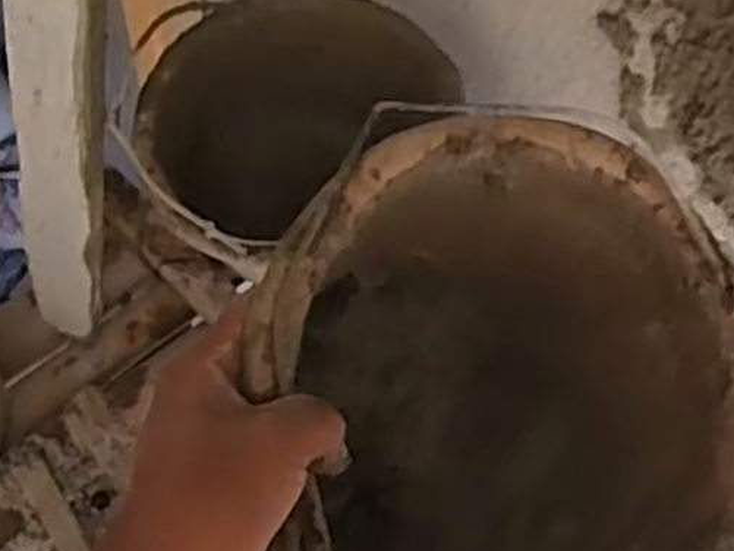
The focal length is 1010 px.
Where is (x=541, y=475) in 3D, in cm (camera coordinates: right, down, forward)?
(9.1, 11.0, 56.0)

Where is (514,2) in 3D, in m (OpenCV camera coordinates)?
(0.110, -0.213, 0.839)

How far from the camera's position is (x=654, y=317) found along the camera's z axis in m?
0.523

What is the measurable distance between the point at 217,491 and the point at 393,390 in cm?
22.7

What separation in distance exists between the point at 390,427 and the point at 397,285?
8.7 centimetres

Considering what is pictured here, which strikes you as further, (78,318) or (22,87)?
(78,318)

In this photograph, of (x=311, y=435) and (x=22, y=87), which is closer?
(x=311, y=435)

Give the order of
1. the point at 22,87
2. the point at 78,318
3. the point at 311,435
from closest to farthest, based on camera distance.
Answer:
the point at 311,435 < the point at 22,87 < the point at 78,318

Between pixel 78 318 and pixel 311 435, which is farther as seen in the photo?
pixel 78 318

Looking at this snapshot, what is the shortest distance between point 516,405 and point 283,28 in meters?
0.422

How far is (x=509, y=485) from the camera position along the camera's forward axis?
566mm

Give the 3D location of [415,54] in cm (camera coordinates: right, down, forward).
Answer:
(3.4, -18.1, 87.3)

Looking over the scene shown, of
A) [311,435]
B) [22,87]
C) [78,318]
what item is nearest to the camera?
[311,435]

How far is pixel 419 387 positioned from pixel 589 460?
0.311ft

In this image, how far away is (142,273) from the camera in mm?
943

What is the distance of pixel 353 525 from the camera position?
54.5 cm

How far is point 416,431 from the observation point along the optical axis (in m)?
0.550

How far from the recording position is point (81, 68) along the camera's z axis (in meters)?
0.657

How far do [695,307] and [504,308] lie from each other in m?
0.113

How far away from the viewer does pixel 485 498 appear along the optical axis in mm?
570

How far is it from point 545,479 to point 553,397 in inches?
1.75

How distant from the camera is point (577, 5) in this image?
0.783m

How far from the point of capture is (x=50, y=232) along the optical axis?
76.4 centimetres
